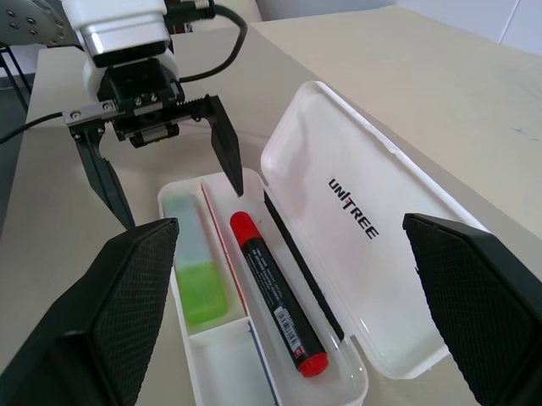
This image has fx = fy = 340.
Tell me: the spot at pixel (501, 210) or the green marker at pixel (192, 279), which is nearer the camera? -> green marker at pixel (192, 279)
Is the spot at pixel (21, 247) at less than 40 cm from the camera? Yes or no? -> yes
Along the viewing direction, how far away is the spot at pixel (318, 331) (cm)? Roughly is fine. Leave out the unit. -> 20
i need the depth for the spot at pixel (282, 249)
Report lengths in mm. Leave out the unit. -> 245
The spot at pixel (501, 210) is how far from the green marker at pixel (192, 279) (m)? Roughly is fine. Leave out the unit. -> 0.26
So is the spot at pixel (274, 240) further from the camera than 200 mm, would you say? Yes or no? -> yes
